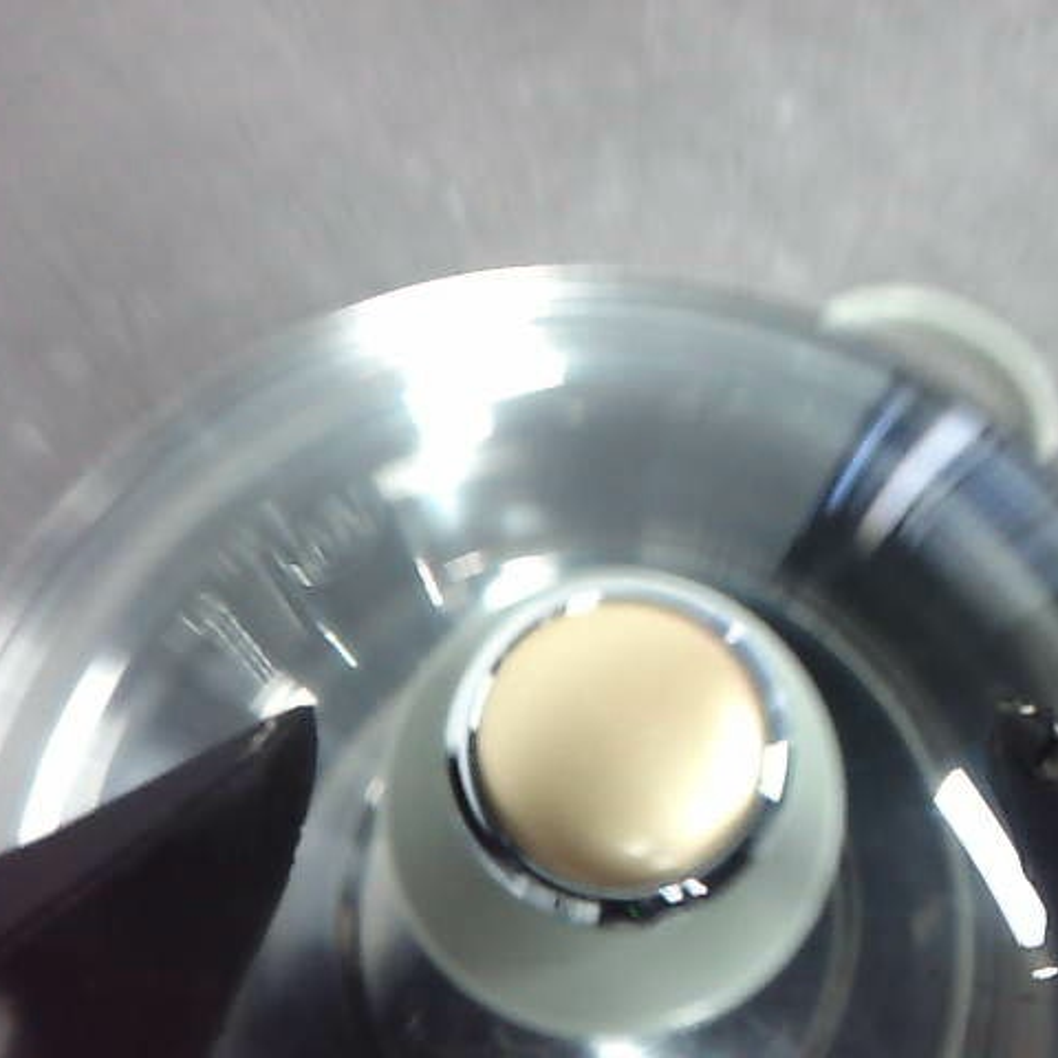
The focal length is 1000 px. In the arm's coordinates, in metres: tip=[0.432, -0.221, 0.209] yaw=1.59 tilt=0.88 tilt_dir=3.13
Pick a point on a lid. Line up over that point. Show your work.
Lid: at (364, 527)
Spot straight below the gripper: (656, 737)
Error right in the picture: about -0.064 m
Error up in the picture: about 0.071 m
Picture right, in the arm's axes = (cos(yaw), sin(yaw)) = (cos(1.59), sin(1.59)) = (-0.019, 1.000)
Picture up, in the arm's axes = (-sin(yaw), cos(yaw)) = (-1.000, -0.019)
Move = error right * picture right + error up * picture up = -0.064 * (-0.019, 1.000) + 0.071 * (-1.000, -0.019) = (-0.070, -0.065) m
Goal = tip + move = (0.432, -0.221) + (-0.070, -0.065) = (0.362, -0.286) m
Length of the move = sqrt((-0.070)^2 + (-0.065)^2) = 0.096 m
Lined up before moving (within 0.02 m)? 0.096 >= 0.02, so no
